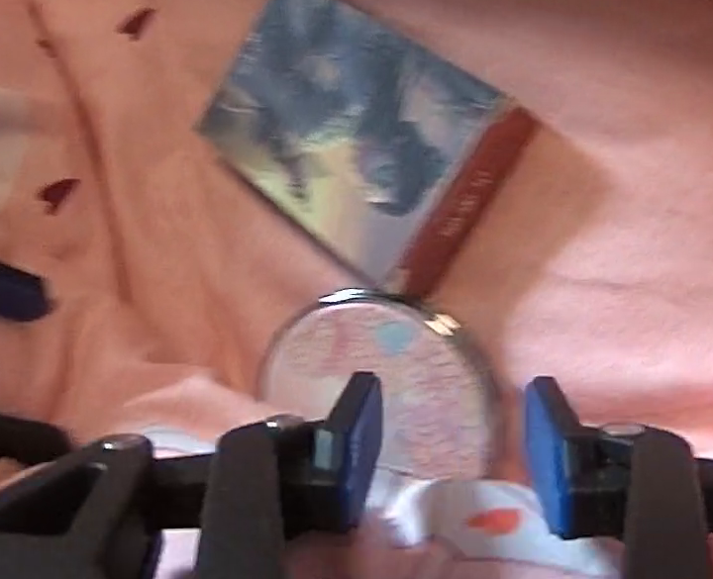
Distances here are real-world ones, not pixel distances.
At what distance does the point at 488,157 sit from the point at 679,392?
0.073 metres

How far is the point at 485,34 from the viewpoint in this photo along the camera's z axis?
0.194m

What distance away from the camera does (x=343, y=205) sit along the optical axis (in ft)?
0.627

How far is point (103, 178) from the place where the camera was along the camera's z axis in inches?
9.76

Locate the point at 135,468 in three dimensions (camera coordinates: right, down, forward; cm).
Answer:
(-2.8, 2.3, 8.9)

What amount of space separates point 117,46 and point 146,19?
15mm

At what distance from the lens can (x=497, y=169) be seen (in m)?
0.182

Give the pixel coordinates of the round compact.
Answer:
(390, 376)

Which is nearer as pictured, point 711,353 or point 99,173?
point 711,353

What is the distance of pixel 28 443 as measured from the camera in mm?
175

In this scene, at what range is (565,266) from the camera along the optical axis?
0.574 ft

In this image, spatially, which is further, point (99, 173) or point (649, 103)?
point (99, 173)

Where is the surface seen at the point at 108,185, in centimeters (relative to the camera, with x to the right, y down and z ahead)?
(-8.7, -3.5, 24.8)

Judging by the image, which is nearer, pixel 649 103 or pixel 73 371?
pixel 649 103

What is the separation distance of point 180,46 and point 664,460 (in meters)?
0.220

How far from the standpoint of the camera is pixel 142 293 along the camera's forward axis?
0.795 feet

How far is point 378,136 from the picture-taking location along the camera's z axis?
186 millimetres
